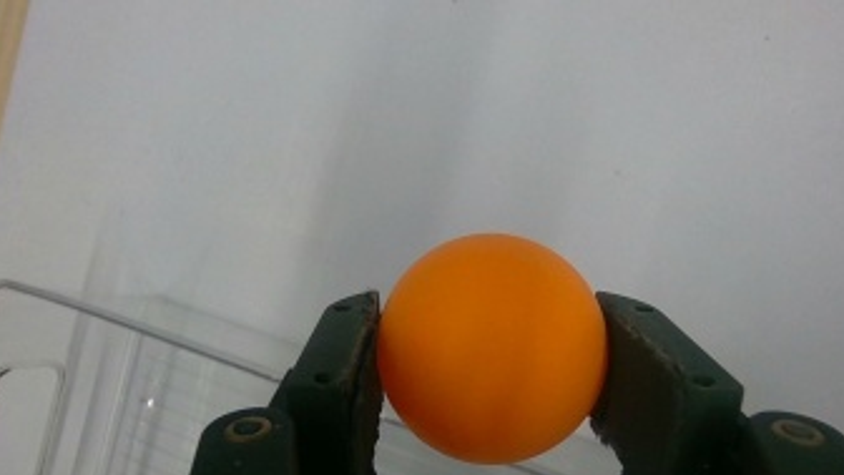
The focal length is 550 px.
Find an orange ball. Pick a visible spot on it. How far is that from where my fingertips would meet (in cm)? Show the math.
Where the fingertips would meet: pixel (489, 332), depth ≈ 11.2 cm
Orange ball: pixel (493, 327), depth ≈ 7.2 cm
Ahead = object depth − fingertip depth = 7.2 − 11.2 = -4.0 cm
Right of the fingertips ≈ -0.3 cm
Down from the fingertips ≈ -0.3 cm
Straight-line distance = √(ahead² + right² + down²) = √((-4.0)² + (-0.3)² + (-0.3)²) = 4.0 cm
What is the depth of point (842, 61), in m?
0.194
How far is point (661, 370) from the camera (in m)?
0.065
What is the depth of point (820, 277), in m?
0.194
